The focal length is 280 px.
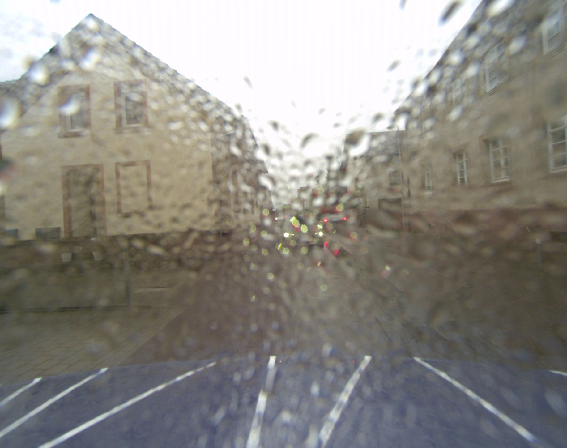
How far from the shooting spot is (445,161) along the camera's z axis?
39.4 feet

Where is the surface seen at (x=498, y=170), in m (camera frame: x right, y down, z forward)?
(7.07, -1.78, 9.51)

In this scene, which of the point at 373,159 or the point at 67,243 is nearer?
the point at 67,243

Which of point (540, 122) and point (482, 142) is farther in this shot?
point (482, 142)

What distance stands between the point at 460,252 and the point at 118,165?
12.4m

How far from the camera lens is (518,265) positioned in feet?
23.6

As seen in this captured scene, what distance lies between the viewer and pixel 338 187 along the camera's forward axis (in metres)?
34.9

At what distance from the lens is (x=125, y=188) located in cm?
1024

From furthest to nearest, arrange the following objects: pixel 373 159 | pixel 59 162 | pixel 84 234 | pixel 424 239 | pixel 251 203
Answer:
pixel 373 159
pixel 251 203
pixel 424 239
pixel 84 234
pixel 59 162

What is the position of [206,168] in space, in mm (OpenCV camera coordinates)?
(-2825, -2022, 10159)

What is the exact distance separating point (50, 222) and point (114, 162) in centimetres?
325

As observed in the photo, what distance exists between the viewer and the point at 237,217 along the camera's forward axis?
39.3 feet

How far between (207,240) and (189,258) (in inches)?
37.3

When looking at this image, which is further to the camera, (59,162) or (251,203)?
(251,203)

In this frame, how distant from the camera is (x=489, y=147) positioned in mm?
9451

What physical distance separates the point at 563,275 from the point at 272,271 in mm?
6427

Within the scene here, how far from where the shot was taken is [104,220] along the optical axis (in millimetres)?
10266

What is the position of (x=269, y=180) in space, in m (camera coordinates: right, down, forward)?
(-1.96, -5.70, 36.30)

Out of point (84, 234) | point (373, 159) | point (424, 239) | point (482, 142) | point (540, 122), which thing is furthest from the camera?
point (373, 159)

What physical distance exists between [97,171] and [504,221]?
13.8 m

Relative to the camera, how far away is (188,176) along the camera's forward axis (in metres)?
10.2

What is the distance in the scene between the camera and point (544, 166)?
7.37 m

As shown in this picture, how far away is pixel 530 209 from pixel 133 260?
1216 cm
